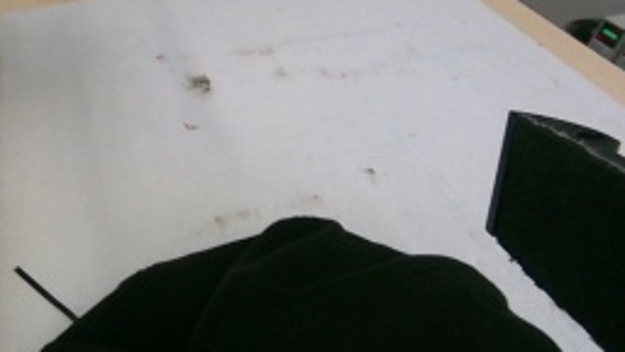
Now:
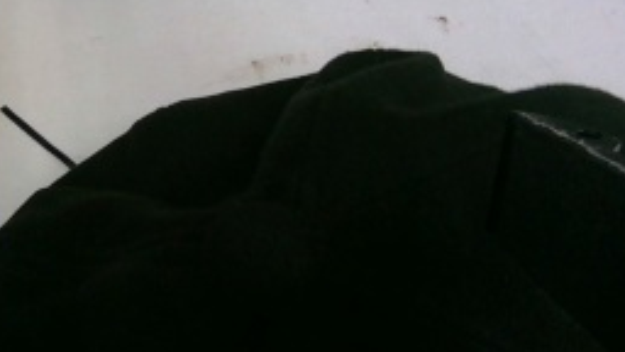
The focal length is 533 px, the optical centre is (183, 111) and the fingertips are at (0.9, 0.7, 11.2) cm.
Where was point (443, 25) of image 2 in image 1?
[370, 176]
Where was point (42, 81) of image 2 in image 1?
[47, 244]
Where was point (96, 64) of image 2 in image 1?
[90, 227]
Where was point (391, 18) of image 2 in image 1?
[328, 172]
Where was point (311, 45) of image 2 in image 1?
[263, 200]
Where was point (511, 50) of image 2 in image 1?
[425, 195]
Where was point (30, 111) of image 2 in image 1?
[38, 270]
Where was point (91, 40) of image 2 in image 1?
[85, 205]
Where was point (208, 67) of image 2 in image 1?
[180, 225]
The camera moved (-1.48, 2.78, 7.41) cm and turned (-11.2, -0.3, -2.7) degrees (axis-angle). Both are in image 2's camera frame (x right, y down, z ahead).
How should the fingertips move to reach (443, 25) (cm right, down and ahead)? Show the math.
Match in image 1: (370, 176)
Lens distortion: small
With the camera's turn undone = (370, 176) rotated by (11.2, 0.3, 2.7) degrees = (371, 80)
Disparity in x = 371 - 443 = -72 px
Pixels from centre = 371 - 183 = 188 px
Depth = (focal length * move right - pixels from centre * move ahead) / disparity = (533 * (-1.48) - 188 * 7.41) / (-72) = (-788.84 - 1393.08) / (-72) = -2181.92 / (-72) = 30.3 cm
Right of the camera = (x - centre x) * depth / focal length = (443 - 183) * 30.3 / 533 = 14.8 cm
Down from the camera = (y - centre y) * depth / focal length = (25 - 111) * 30.3 / 533 = -4.9 cm
Offset = (right, down, depth) - fingertips = (14.8, -4.9, 30.3) - (0.9, 0.7, 11.2) = (13.9, -5.6, 19.1) cm
Would closing now pinch that exact spot? no
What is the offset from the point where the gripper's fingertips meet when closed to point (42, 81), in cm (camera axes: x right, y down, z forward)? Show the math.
Match in image 1: (47, 244)
Lens distortion: small
With the camera's turn undone = (47, 244) rotated by (11.2, 0.3, 2.7) degrees = (50, 131)
Disparity in y = 131 - 81 = 50 px
Pixels from centre = 131 - 111 = 20 px
Depth = (focal length * move down - pixels from centre * move ahead) / disparity = (533 * 2.78 - 20 * 7.41) / 50 = (1481.74 - 148.2) / 50 = 1333.54 / 50 = 26.7 cm
Right of the camera = (x - centre x) * depth / focal length = (42 - 183) * 26.7 / 533 = -7.1 cm
Down from the camera = (y - centre y) * depth / focal length = (81 - 111) * 26.7 / 533 = -1.5 cm
Offset = (right, down, depth) - fingertips = (-7.1, -1.5, 26.7) - (0.9, 0.7, 11.2) = (-8.0, -2.2, 15.5) cm
Would closing now pinch that exact spot? no
